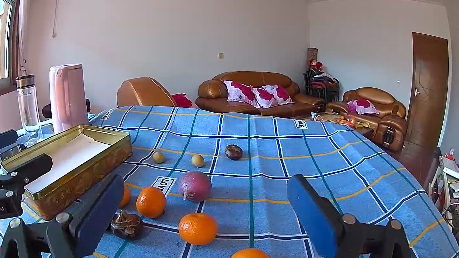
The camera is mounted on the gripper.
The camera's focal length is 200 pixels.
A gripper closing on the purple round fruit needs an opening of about 50 mm.
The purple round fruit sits 278 mm from the camera.
